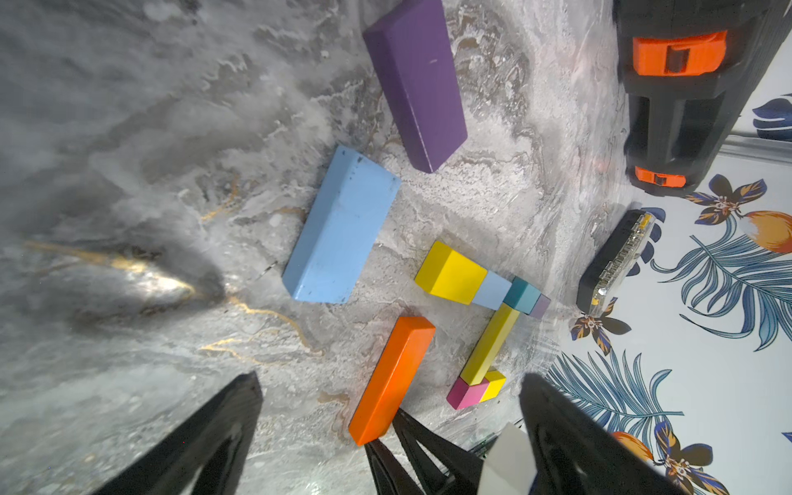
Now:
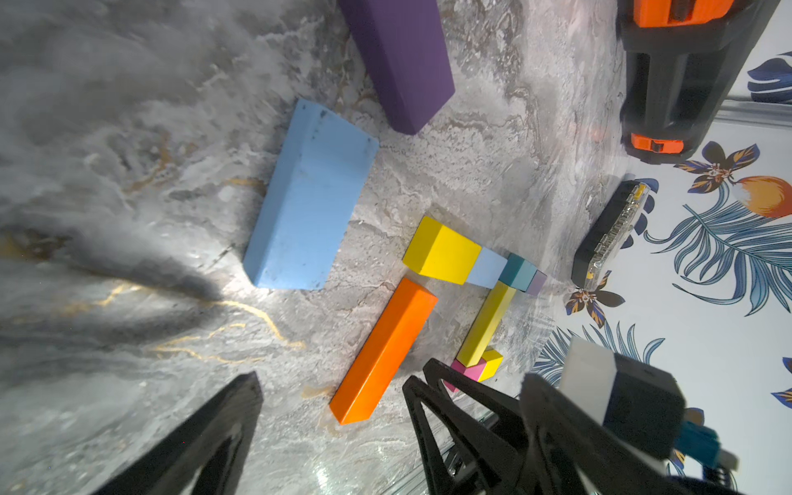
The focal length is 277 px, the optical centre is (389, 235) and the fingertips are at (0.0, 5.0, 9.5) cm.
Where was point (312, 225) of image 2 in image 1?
[343, 249]
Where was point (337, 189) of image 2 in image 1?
[365, 219]
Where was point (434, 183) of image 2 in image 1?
[446, 212]
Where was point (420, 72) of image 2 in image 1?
[439, 123]
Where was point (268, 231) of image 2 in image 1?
[307, 253]
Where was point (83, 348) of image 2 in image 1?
[155, 343]
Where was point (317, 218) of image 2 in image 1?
[347, 243]
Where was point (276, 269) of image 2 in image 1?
[311, 285]
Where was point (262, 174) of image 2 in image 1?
[305, 204]
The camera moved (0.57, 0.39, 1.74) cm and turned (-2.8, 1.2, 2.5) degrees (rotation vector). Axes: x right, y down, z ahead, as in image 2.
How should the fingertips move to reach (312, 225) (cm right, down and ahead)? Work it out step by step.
Match in image 1: (343, 249)
Lens distortion: small
With the camera's turn undone = (343, 249) rotated by (2.8, -1.2, -2.5) degrees = (337, 238)
Disparity in x = 337 − 312 = 25 px
Pixels from centre = 337 − 389 = -52 px
Depth = (focal length × move right − pixels from centre × move ahead) / disparity = (277 × 0.57 − (-52) × 1.74) / 25 = (157.89 − (-90.48)) / 25 = 248.37 / 25 = 9.9 cm
Right of the camera = (x − centre x) × depth / focal length = (312 − 389) × 9.9 / 277 = -2.8 cm
Down from the camera = (y − centre y) × depth / focal length = (225 − 235) × 9.9 / 277 = -0.4 cm
Offset = (right, down, depth) − fingertips = (-2.8, -0.4, 9.9) − (0.0, 5.0, 9.5) = (-2.8, -5.4, 0.4) cm
Between the fingers? no
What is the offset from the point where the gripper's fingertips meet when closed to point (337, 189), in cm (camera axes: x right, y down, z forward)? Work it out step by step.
Match in image 1: (365, 219)
Lens distortion: small
With the camera's turn undone = (365, 219) rotated by (2.8, -1.2, -2.5) degrees = (358, 207)
Disparity in x = 358 − 337 = 21 px
Pixels from centre = 358 − 389 = -31 px
Depth = (focal length × move right − pixels from centre × move ahead) / disparity = (277 × 0.57 − (-31) × 1.74) / 21 = (157.89 − (-53.94)) / 21 = 211.83 / 21 = 10.1 cm
Right of the camera = (x − centre x) × depth / focal length = (337 − 389) × 10.1 / 277 = -1.9 cm
Down from the camera = (y − centre y) × depth / focal length = (189 − 235) × 10.1 / 277 = -1.7 cm
Offset = (right, down, depth) − fingertips = (-1.9, -1.7, 10.1) − (0.0, 5.0, 9.5) = (-1.9, -6.7, 0.6) cm
Between the fingers? no
